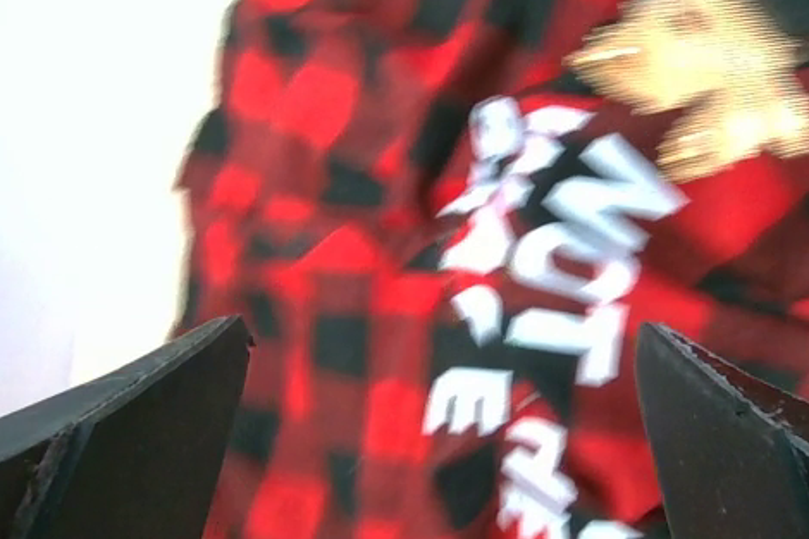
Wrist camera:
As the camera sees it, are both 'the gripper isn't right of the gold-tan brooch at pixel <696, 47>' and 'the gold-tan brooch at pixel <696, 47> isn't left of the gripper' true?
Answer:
yes
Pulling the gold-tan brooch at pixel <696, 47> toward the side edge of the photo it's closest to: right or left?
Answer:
right
